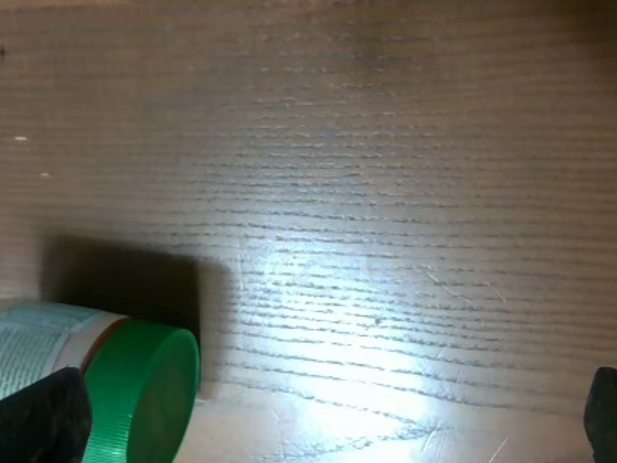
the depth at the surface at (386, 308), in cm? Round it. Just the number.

21

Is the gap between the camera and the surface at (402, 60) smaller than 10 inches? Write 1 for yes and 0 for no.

1

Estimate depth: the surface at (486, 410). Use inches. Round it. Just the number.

8

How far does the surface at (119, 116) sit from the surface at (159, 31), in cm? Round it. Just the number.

4

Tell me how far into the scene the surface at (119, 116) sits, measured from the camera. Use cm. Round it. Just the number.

21

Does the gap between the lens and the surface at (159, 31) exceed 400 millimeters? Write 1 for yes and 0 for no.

0

